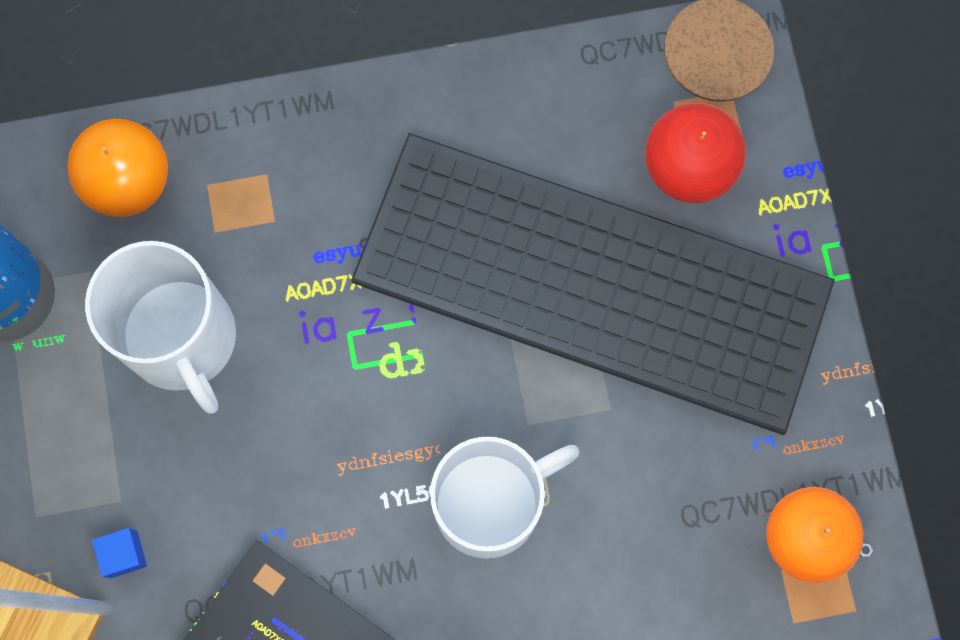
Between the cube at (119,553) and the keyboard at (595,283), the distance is 41.6 cm.
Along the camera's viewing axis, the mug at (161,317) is 116.1 cm out.
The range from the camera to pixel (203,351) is 108.1 cm.
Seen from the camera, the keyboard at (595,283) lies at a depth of 115.5 cm.
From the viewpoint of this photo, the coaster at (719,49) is 121.2 cm away.
